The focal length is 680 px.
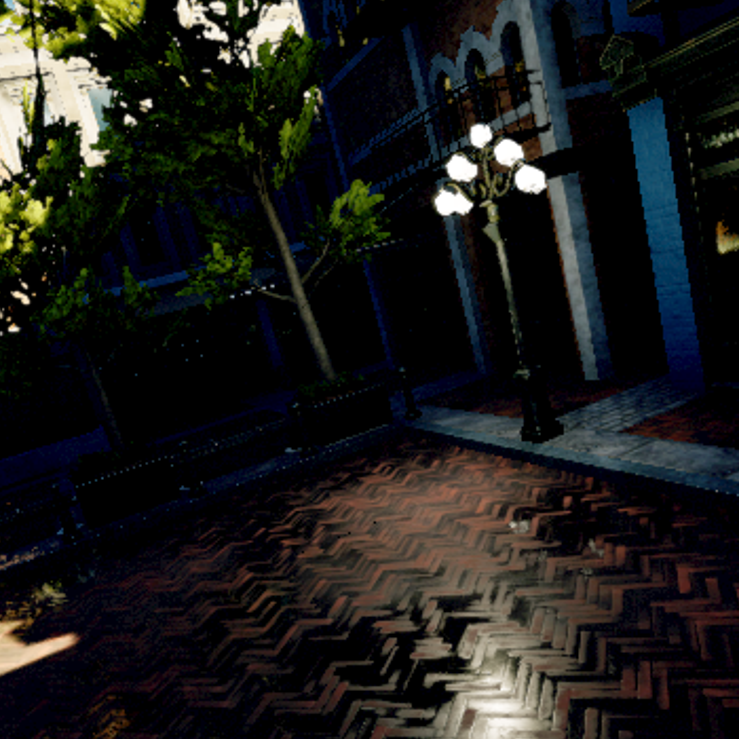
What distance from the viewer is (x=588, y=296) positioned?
10452 mm

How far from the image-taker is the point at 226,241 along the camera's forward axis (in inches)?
411

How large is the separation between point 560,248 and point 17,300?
26.4 feet

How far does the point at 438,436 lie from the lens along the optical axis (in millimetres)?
9837

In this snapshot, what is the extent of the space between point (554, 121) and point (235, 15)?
4641 millimetres

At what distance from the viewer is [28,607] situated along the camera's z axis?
289 inches

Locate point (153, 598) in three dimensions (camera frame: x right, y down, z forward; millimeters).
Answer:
(-2239, 2390, 6701)

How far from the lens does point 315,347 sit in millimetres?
11006

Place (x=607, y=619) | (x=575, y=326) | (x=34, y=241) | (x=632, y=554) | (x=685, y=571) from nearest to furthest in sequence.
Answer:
(x=607, y=619) < (x=685, y=571) < (x=632, y=554) < (x=34, y=241) < (x=575, y=326)

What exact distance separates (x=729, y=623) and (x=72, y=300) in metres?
8.06

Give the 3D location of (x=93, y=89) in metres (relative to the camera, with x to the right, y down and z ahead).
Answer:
(-6.90, -6.86, 17.33)

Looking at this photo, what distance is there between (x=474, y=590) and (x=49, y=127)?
8804 mm

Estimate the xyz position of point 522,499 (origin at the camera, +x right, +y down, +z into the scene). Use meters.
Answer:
(1.57, 1.37, 6.91)

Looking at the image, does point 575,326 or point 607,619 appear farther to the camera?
point 575,326

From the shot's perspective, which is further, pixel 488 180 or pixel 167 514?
pixel 167 514

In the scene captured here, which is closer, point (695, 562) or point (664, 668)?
point (664, 668)

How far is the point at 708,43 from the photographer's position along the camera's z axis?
7.33 metres

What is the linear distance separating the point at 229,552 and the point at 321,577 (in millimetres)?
1731

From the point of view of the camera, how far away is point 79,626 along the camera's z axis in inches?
255

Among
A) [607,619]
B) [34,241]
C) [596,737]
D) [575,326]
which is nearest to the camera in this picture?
[596,737]

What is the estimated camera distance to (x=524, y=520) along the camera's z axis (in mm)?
6384

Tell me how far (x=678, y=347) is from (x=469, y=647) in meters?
5.70

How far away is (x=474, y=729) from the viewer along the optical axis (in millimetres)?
3693
